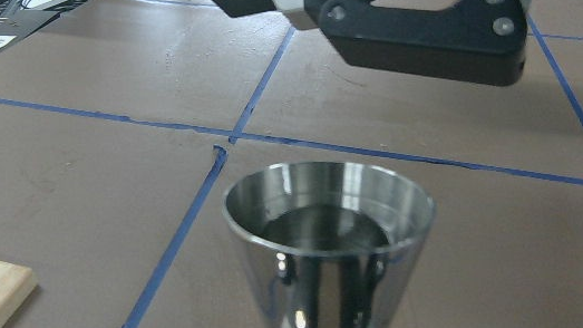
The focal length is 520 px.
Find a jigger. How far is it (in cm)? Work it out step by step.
Position in the image: (322, 261)
Edges: (242, 264), (414, 264)
Apparent size = 414 - 242 = 172 px
Actual size ~ 6.0 cm
Distance = focal length * actual size / apparent size = 520 * 6.0 / 172 = 18.1 cm
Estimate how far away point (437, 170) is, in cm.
53.1
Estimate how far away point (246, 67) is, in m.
0.74
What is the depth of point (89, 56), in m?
0.76
